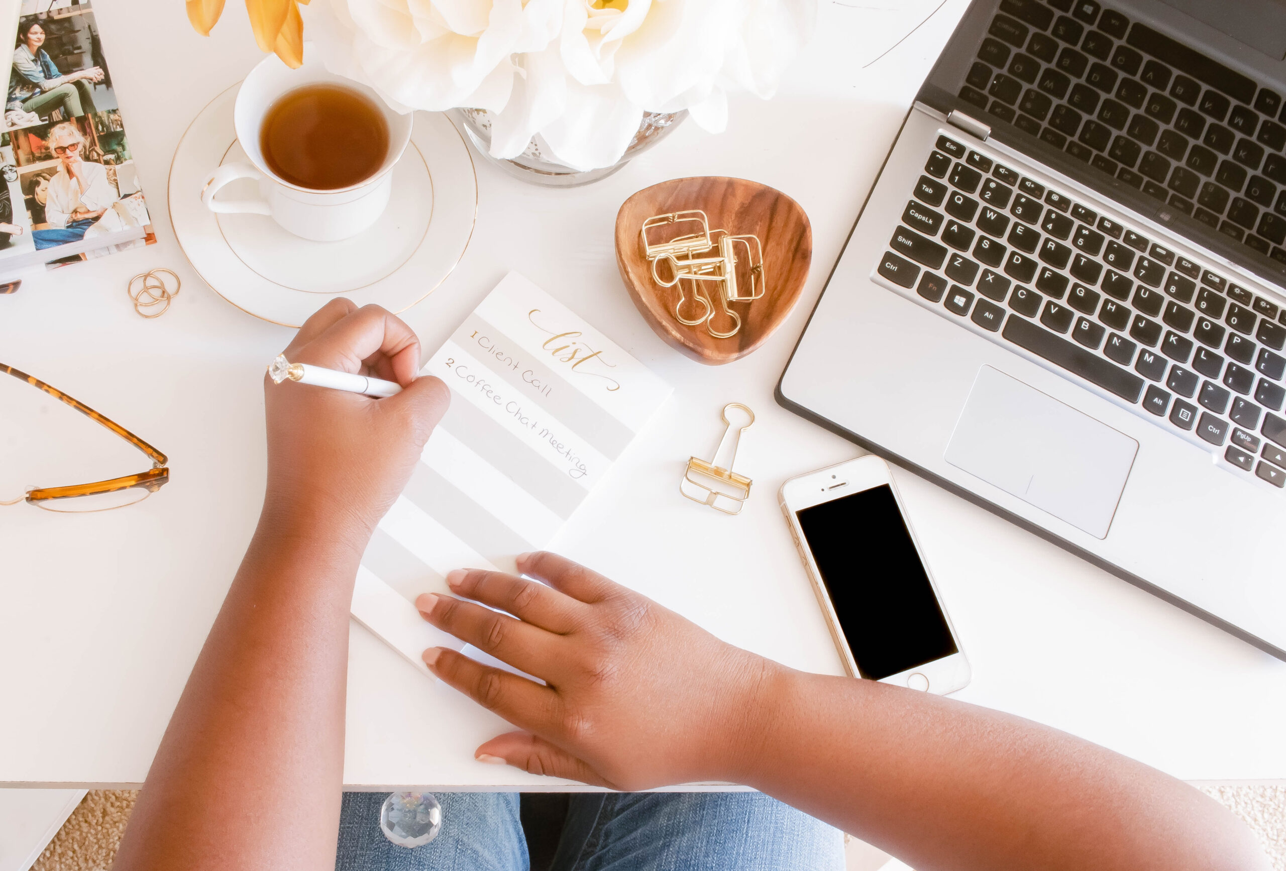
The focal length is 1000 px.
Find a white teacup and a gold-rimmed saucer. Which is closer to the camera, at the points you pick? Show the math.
White teacup: pixel (291, 196), depth ≈ 45.1 cm
Gold-rimmed saucer: pixel (325, 265), depth ≈ 49.9 cm
Depths: 45.1 < 49.9
Answer: white teacup
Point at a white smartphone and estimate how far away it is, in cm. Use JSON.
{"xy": [872, 578], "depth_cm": 50.3}
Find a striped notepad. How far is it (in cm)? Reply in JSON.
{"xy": [503, 454], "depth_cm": 49.9}
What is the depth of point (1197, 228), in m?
0.53
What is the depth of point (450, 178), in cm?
51.3
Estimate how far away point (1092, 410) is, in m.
0.52
